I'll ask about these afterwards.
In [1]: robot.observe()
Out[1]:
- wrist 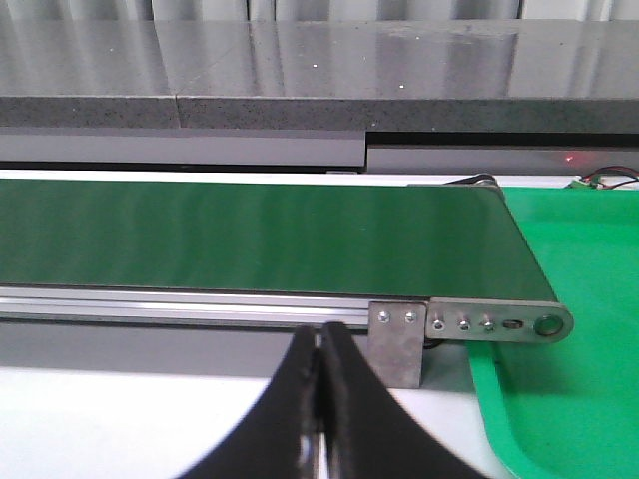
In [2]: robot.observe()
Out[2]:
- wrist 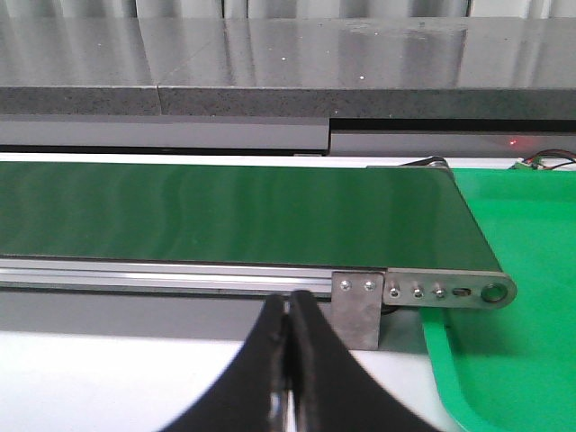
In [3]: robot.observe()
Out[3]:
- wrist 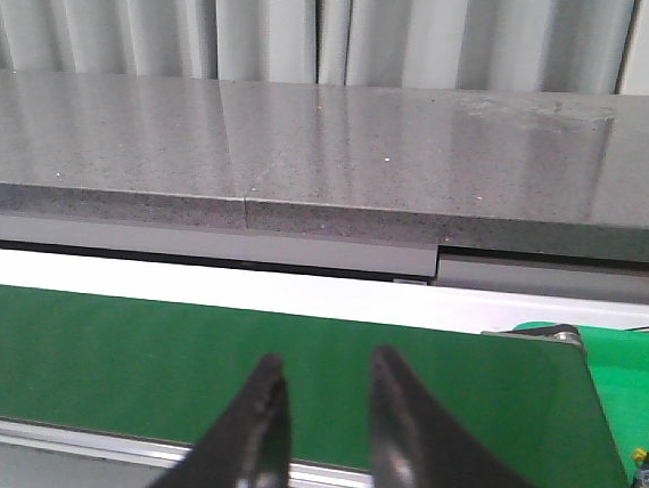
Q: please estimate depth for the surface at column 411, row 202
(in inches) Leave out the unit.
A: 24.4
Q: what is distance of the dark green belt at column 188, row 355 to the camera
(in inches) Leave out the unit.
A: 17.3
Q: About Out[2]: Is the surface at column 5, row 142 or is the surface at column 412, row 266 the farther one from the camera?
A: surface at column 5, row 142
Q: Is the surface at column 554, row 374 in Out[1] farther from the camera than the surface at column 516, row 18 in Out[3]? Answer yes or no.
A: no
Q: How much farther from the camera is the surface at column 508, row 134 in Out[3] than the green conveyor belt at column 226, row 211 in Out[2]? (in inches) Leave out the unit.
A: 19.2
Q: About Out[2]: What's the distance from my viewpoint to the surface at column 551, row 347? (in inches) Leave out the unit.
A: 12.1
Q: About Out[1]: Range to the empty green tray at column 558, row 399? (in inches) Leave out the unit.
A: 11.8
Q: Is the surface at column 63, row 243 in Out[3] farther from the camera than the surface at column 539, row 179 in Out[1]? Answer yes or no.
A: yes
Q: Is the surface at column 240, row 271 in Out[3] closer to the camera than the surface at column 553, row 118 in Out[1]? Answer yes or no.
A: no
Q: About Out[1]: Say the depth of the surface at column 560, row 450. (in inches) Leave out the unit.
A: 10.7
